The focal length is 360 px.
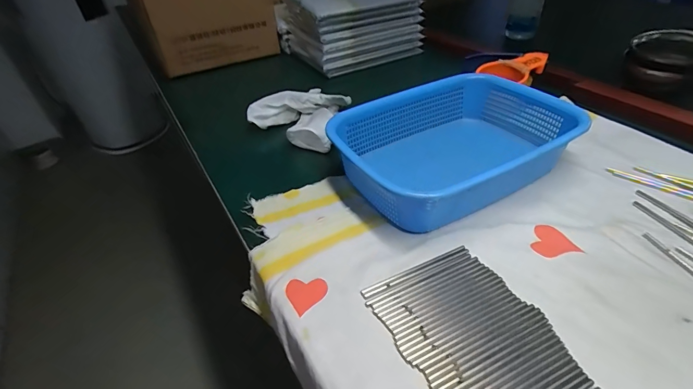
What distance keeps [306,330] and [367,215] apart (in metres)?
0.15

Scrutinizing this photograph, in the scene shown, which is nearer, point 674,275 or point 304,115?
point 674,275

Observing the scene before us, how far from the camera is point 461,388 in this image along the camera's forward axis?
272 mm

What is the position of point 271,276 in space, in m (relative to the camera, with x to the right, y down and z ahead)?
(-0.075, 0.082, 0.363)

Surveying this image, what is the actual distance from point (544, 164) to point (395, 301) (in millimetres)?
244

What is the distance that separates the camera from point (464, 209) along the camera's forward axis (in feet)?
1.31

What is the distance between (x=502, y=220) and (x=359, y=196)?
0.542 ft

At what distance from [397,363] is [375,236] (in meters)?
0.14

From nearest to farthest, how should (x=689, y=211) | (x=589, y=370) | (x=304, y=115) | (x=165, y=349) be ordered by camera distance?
1. (x=589, y=370)
2. (x=689, y=211)
3. (x=304, y=115)
4. (x=165, y=349)

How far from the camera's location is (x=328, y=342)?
30.8 centimetres

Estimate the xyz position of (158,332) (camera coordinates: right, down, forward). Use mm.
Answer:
(-457, 335, 884)

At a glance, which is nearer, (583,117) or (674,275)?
(674,275)

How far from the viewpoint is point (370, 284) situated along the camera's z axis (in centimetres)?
34.9

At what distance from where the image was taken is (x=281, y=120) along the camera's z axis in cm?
58.1

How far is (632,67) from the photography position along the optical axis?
574 mm

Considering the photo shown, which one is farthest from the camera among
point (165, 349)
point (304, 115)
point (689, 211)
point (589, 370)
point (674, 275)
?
point (165, 349)

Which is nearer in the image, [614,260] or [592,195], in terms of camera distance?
[614,260]

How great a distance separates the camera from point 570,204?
40.9 centimetres

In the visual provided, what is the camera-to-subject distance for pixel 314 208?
436 mm

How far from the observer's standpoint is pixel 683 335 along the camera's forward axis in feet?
0.96

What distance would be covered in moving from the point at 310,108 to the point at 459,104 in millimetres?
231

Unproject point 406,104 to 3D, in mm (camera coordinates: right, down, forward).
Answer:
(85, -128, 515)

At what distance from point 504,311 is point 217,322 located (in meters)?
0.77
